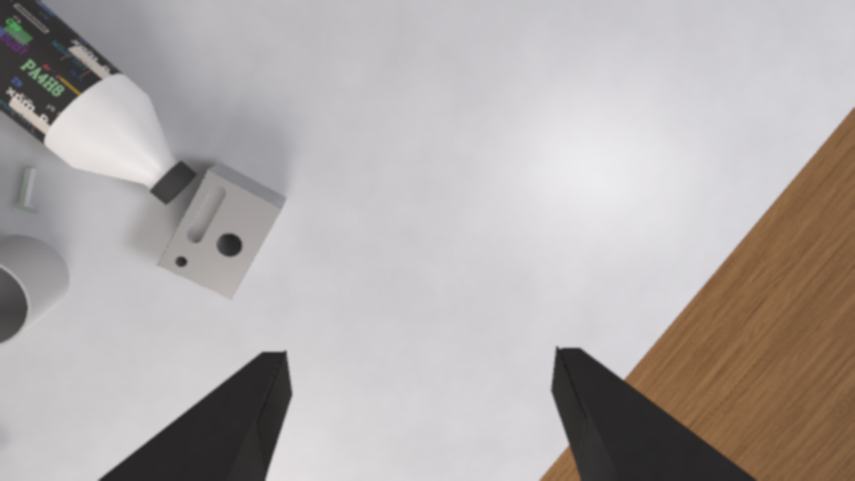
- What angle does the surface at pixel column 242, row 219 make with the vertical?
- 90°.
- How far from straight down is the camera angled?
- 18°.
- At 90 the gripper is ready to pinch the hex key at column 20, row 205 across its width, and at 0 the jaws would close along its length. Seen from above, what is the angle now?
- 70°.
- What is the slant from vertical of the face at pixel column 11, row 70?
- 89°.
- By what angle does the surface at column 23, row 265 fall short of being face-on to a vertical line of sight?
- 89°.
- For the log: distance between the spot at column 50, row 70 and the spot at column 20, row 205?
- 121 millimeters.
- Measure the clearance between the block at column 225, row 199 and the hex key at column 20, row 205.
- 92 millimeters.
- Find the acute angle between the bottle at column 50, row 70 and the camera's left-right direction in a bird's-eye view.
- 46°.
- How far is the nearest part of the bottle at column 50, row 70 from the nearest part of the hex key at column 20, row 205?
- 37 millimeters.
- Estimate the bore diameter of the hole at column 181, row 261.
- 8 millimeters.
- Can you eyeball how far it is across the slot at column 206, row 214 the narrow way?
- 10 millimeters.
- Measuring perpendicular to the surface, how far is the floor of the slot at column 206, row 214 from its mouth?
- 6 millimeters.
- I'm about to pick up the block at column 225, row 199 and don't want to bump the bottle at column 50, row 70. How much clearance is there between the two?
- 6 millimeters.
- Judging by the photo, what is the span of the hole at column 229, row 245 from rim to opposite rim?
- 18 millimeters.
